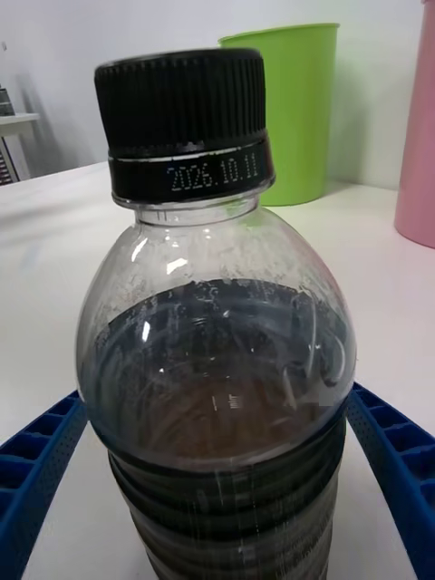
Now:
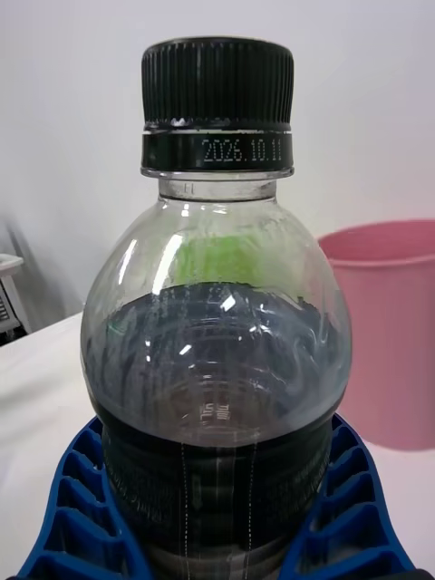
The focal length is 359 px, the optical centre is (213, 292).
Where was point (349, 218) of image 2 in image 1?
out of view
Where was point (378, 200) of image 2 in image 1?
out of view
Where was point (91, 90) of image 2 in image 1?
out of view
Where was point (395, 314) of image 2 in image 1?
out of view
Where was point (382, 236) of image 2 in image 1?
out of view
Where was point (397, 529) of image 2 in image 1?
out of view
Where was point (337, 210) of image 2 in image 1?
out of view
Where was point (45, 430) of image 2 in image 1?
[72, 232]
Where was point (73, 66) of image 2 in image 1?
out of view
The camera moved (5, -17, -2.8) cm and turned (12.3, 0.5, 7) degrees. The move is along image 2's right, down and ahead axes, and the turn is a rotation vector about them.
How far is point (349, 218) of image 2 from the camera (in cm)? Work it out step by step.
Match in image 1: out of view, so can't triangulate
Depth ≈ 50.4 cm
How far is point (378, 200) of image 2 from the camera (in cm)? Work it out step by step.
Match in image 1: out of view, so can't triangulate
Depth ≈ 46.5 cm
